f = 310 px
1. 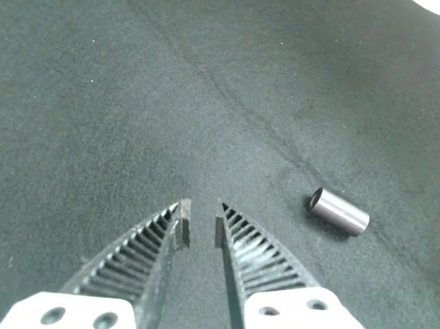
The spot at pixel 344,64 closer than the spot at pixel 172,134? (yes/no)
No
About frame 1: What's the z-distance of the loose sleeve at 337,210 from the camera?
It's roughly 19.6 cm from the lens.
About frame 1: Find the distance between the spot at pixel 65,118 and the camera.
The camera is 19.3 cm from the spot at pixel 65,118.
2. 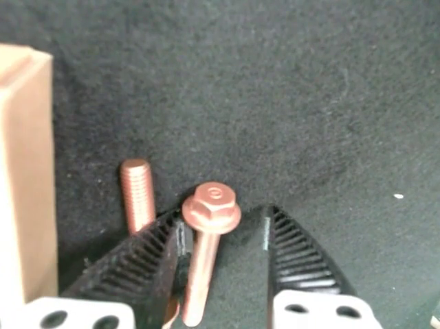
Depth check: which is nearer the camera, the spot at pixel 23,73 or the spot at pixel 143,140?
The spot at pixel 23,73.
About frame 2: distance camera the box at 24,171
I'd say 8.3 cm.
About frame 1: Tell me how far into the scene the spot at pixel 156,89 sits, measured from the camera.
Maybe 22.0 cm.
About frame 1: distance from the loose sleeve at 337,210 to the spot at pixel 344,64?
The distance is about 15.0 cm.
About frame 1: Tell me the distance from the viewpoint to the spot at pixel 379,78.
About 28.2 cm from the camera.
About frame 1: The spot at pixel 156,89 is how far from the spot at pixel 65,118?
Approximately 6.2 cm.
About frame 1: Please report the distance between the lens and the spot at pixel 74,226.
Depth: 16.6 cm.
